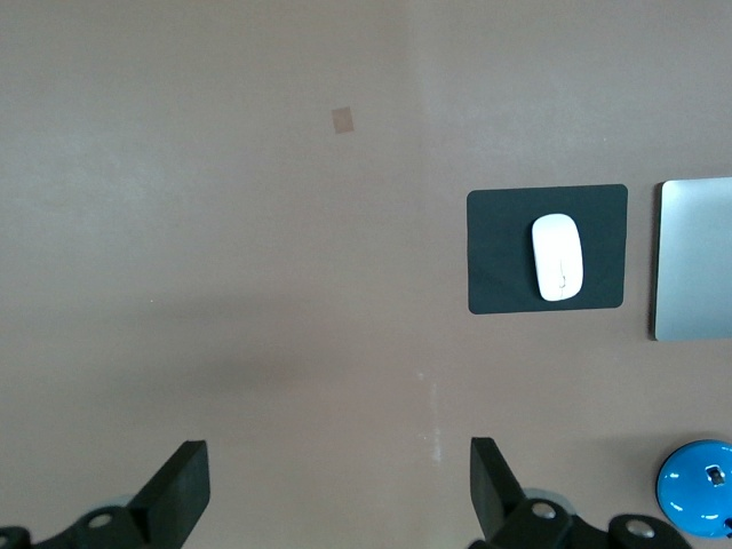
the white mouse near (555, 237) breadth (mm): 57
